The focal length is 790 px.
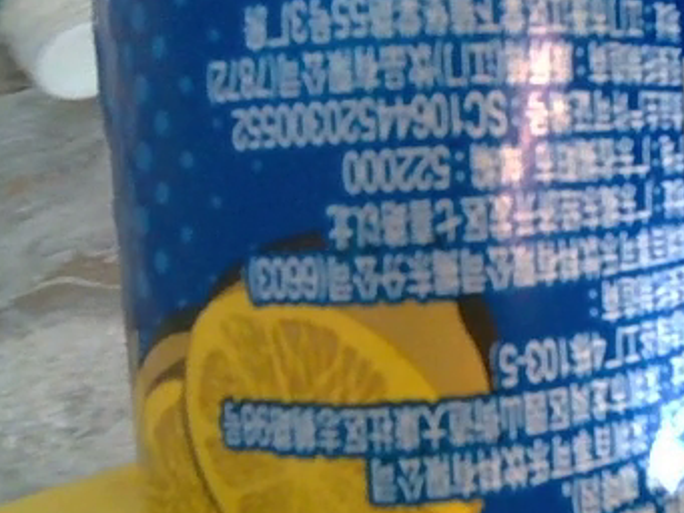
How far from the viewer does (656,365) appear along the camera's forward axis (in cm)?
5.8

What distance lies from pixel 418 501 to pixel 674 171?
31 mm

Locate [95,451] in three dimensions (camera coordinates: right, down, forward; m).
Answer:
(-0.070, 0.056, 0.245)

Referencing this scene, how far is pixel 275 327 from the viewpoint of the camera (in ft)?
0.185

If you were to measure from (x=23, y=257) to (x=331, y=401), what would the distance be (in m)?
0.239

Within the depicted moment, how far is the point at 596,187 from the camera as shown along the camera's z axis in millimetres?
55

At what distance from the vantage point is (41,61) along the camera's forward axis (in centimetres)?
27.2

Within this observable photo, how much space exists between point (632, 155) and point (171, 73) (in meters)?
0.035

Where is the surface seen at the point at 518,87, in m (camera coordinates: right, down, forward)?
(0.012, -0.012, 0.053)

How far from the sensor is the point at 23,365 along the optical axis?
255 millimetres

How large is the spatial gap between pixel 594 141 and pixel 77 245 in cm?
24.4

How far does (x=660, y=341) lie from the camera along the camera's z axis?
5.8 cm

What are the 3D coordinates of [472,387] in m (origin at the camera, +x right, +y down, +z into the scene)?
(0.009, 0.009, 0.054)

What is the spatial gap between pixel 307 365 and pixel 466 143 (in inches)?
0.74

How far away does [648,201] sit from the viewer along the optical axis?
0.057 meters

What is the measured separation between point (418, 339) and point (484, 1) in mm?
24

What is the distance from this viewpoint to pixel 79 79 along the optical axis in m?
0.282

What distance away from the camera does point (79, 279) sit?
270 mm
